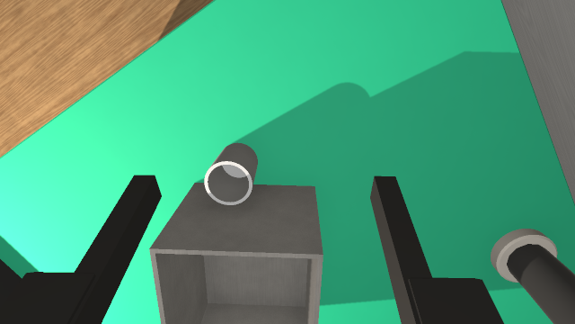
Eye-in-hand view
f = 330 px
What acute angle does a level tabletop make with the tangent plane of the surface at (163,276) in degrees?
88
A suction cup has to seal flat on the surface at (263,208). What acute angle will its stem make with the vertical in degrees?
90
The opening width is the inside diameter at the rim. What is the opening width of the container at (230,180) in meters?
0.051
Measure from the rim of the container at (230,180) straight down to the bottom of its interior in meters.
0.073
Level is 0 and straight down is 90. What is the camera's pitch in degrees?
69
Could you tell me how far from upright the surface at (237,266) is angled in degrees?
90
